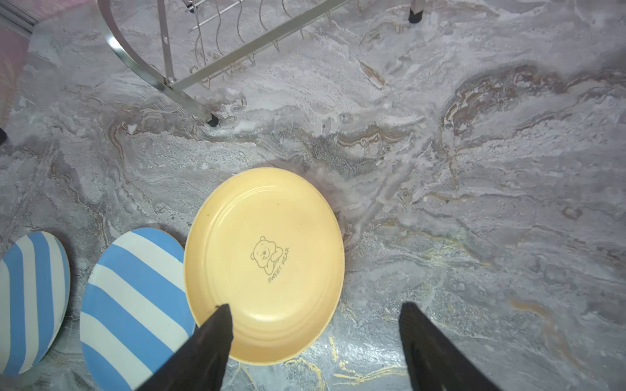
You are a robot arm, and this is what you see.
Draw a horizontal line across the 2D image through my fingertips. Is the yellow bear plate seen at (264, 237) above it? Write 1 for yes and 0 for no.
1
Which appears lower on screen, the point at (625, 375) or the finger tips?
the point at (625, 375)
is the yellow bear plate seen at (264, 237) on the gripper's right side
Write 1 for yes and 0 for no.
0
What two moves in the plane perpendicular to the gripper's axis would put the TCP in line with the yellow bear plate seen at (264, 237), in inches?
left by 2.4 in, down by 3.4 in
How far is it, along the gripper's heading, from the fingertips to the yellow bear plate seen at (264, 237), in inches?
6.4 in
